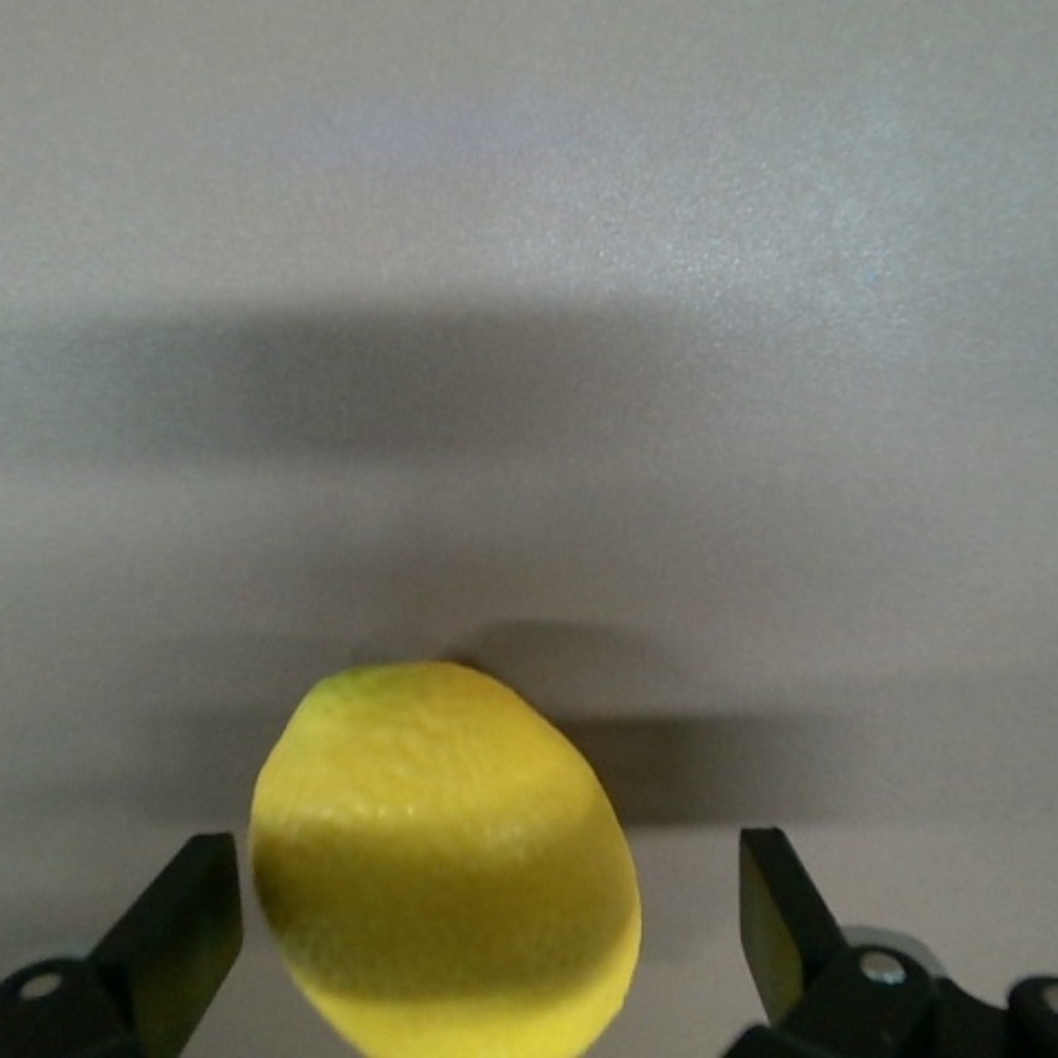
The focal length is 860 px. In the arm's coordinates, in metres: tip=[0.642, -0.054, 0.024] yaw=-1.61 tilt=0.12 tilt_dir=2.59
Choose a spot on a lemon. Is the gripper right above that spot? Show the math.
Lemon: at (446, 869)
Where the gripper would land: (491, 842)
Error right in the picture ≈ -0.004 m
Error up in the picture ≈ 0.014 m, after correcting for the viewing angle (in raw pixels, the point is below the landing spot)
Picture right, in the arm's axes = (cos(yaw), sin(yaw)) = (cos(-1.61), sin(-1.61)) = (-0.039, -0.999)
Picture up, in the arm's axes = (-sin(yaw), cos(yaw)) = (0.999, -0.039)
Move = error right * picture right + error up * picture up = -0.004 * (-0.039, -0.999) + 0.014 * (0.999, -0.039) = (0.014, 0.003) m
Target = tip + move = (0.642, -0.054) + (0.014, 0.003) = (0.656, -0.051) m
Length of the move = sqrt(0.014^2 + 0.003^2) = 0.014 m
Lined up (within 0.02 m)? 0.014 < 0.02, so yes
